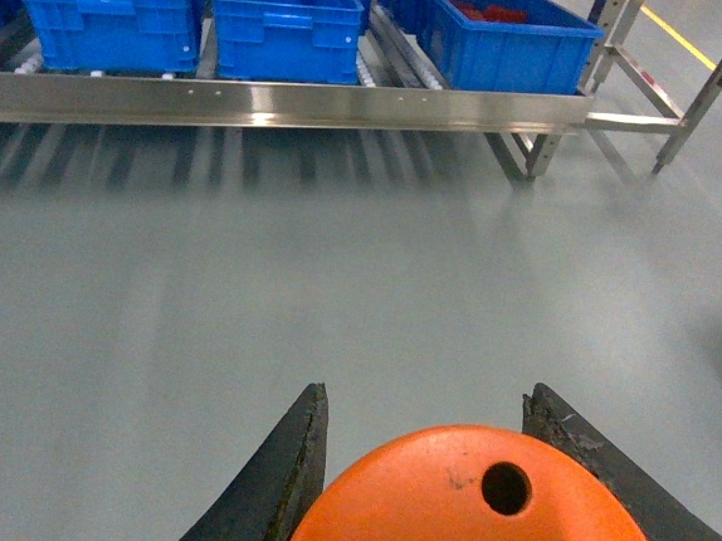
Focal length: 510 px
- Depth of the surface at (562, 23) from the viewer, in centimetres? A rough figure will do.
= 136
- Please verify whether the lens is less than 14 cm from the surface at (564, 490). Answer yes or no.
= yes
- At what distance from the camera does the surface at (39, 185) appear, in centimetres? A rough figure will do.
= 140
